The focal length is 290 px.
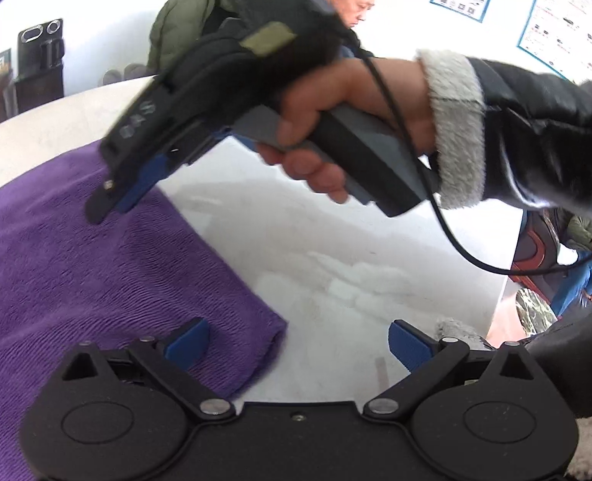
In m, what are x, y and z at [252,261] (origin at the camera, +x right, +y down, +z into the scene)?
(-0.029, 0.014, 0.192)

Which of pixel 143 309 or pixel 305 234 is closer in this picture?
pixel 143 309

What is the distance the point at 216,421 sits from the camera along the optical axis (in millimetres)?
53

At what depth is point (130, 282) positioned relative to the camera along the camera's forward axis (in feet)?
0.493

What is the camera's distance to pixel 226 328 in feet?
0.485

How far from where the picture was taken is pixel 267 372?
14.0 cm

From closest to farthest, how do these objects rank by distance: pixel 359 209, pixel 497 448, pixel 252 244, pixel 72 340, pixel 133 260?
pixel 497 448
pixel 72 340
pixel 133 260
pixel 252 244
pixel 359 209

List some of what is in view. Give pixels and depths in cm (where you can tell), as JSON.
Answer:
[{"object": "towel", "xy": [82, 267], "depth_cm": 14.6}, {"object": "black cable", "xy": [447, 233]}, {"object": "pale fleece cuff", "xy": [454, 126], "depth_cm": 12.1}, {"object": "green jacket", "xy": [178, 26], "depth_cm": 77.1}]

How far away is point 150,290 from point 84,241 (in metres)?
0.070

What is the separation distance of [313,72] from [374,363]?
0.167m

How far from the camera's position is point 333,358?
0.154m

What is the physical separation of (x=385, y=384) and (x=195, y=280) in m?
0.131

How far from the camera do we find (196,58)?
95 mm

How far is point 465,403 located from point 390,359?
11.6 centimetres

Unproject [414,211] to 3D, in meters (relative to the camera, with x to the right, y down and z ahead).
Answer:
(0.130, -0.033, 0.295)

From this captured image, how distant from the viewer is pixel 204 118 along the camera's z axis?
0.410 ft

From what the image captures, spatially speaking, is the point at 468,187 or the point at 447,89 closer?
the point at 447,89

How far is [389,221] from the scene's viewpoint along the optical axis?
0.267m
